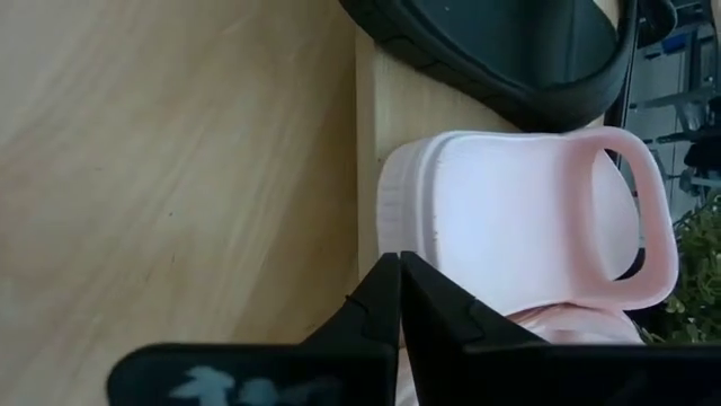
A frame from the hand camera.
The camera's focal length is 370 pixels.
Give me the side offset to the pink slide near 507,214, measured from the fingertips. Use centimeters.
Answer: Probably 5.6 cm to the right.
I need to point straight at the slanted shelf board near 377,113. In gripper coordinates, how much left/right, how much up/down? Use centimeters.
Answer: You'd move 0.4 cm to the left and 3.8 cm up.
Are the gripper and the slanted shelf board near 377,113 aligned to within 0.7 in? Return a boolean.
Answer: false
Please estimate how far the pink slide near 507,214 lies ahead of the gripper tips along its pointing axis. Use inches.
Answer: I'd say 2.3 in.
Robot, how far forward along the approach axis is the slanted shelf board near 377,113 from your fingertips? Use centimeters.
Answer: About 5.6 cm along the axis.
